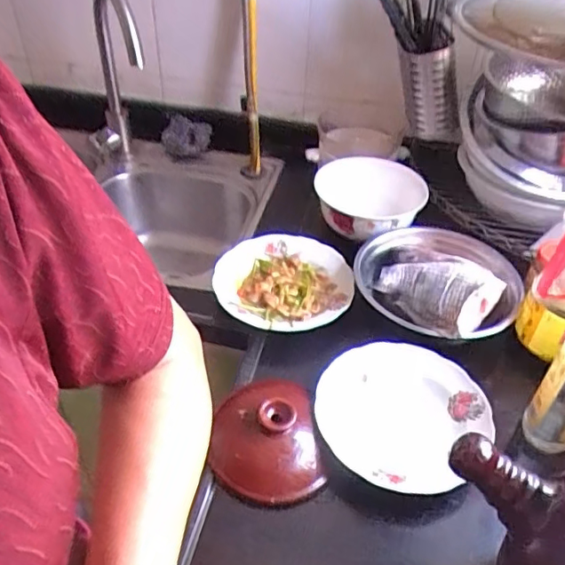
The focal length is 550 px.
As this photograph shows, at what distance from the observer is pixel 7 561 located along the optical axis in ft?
0.645

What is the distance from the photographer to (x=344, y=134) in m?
1.073

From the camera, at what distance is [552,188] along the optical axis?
0.791 meters

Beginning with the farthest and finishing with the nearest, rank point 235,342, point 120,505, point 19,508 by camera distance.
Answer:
point 235,342
point 120,505
point 19,508

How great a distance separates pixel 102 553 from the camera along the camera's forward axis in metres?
0.318

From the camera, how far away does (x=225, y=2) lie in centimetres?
110.7

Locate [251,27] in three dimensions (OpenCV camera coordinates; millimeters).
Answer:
(-60, -501, 1087)

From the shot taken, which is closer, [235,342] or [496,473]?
[496,473]

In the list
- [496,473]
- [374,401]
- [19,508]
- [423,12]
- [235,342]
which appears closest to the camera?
[19,508]

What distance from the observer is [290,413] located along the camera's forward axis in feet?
2.009

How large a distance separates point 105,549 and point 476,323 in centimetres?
53.7

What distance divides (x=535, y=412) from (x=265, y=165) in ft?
2.503

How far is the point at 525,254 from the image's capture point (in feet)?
2.779

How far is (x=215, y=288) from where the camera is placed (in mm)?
802

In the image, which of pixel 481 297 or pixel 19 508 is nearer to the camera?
pixel 19 508

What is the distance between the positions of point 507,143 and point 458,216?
160mm

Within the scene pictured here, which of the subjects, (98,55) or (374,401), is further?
(98,55)

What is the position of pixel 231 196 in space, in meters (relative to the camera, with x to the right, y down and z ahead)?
(-0.106, -0.177, 1.145)

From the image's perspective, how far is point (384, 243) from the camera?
87.1 centimetres

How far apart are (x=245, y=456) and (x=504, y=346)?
401mm

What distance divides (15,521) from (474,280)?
63.3cm

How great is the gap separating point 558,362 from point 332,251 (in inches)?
14.79

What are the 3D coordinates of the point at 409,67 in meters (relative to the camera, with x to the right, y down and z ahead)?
(0.217, -0.366, 0.944)
